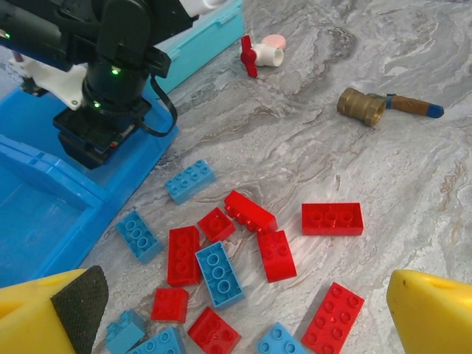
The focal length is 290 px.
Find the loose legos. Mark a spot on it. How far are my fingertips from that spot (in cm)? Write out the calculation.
Where the fingertips would meet: pixel (243, 286), depth ≈ 9.3 cm
Loose legos: pixel (332, 219), depth ≈ 31.9 cm
Forward = object depth - fingertip depth = 31.9 - 9.3 = 22.6 cm
Right of the fingertips ≈ 10.2 cm
Down from the fingertips ≈ 1.1 cm
Straight-line distance = √(forward² + right² + down²) = √(22.6² + 10.2² + 1.1²) = 24.8 cm
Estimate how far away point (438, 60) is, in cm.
45.5
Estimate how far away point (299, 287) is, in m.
0.30
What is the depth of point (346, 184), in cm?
36.0
